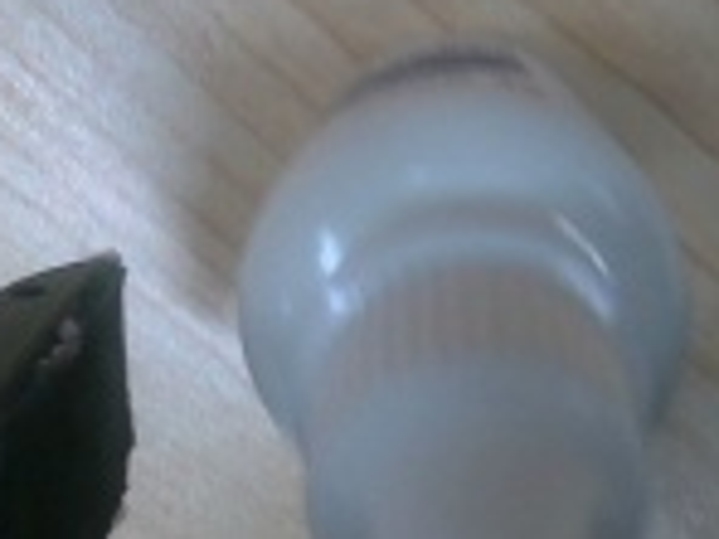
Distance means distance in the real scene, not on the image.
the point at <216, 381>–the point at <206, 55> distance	1.5 inches.
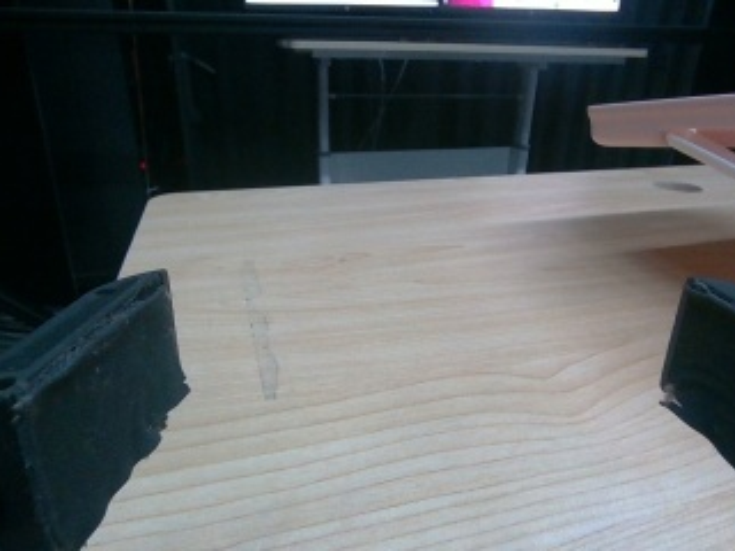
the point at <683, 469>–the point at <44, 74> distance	43.4 inches.
